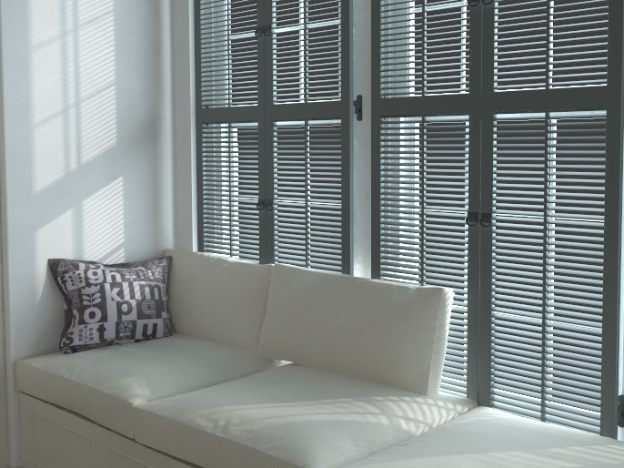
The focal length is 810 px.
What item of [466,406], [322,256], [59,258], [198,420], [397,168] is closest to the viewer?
[198,420]

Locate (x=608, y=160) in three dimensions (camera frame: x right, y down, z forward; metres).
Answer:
(0.81, -0.20, 2.21)

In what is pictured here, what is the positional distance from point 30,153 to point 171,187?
684 millimetres

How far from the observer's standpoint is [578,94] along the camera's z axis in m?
2.25

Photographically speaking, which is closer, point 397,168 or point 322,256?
point 397,168

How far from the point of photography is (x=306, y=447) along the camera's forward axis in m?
2.13

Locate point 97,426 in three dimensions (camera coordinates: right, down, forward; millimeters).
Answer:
(-719, 644, 2721)

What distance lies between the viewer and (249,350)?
10.1 ft

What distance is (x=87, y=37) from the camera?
10.5ft

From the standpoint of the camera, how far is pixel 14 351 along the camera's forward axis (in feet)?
10.1

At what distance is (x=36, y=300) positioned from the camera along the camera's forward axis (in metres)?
3.13

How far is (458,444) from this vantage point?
2136mm

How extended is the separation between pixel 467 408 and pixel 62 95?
1918 millimetres

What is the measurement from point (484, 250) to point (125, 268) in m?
1.54

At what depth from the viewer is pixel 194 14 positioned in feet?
11.0

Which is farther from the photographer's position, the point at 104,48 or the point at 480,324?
the point at 104,48

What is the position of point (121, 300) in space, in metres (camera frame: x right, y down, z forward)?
(-0.75, 0.26, 3.18)

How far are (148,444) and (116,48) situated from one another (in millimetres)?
1651

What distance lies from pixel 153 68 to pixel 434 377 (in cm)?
181

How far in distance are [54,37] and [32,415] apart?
1444 millimetres

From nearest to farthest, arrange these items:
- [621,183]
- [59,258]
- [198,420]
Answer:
1. [621,183]
2. [198,420]
3. [59,258]

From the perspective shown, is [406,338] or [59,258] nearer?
[406,338]

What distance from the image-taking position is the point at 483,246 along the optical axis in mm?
2504
